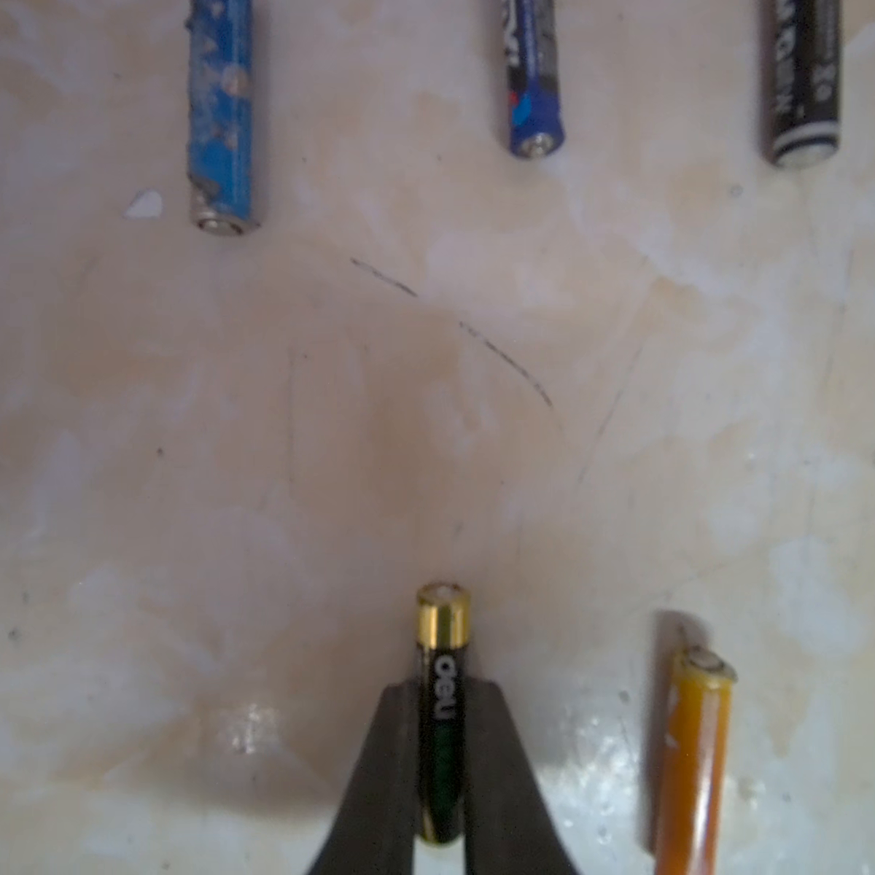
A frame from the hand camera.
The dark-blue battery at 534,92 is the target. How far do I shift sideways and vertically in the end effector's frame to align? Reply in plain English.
The sideways and vertical offset from the gripper's axis to the dark-blue battery at 534,92 is 0.017 metres right and 0.099 metres up.
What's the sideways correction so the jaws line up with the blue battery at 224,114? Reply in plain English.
The left/right displacement of the blue battery at 224,114 relative to the tool tip is 0.038 metres left.
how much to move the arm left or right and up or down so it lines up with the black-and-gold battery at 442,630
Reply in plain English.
Depth aside, aligning with the black-and-gold battery at 442,630 needs a move of 0.001 metres right and 0.017 metres up.
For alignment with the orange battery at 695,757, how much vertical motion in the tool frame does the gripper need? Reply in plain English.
The TCP, moving up or down in the tool frame to center on the orange battery at 695,757, needs to go 0.005 metres down.
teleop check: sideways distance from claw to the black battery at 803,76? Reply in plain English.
Centering the tool tip on the black battery at 803,76 calls for a sideways translation of 0.066 metres right.
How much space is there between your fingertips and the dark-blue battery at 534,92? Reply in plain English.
Right now, the dark-blue battery at 534,92 is 0.108 metres from the gripper tips.
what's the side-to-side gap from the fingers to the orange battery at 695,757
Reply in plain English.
The lateral move that lines the hand up with the orange battery at 695,757 is 0.048 metres right.
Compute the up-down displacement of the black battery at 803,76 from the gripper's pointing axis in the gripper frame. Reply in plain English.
In gripper coordinates, the vertical delta from the gripper's pointing axis to the black battery at 803,76 is 0.102 metres up.
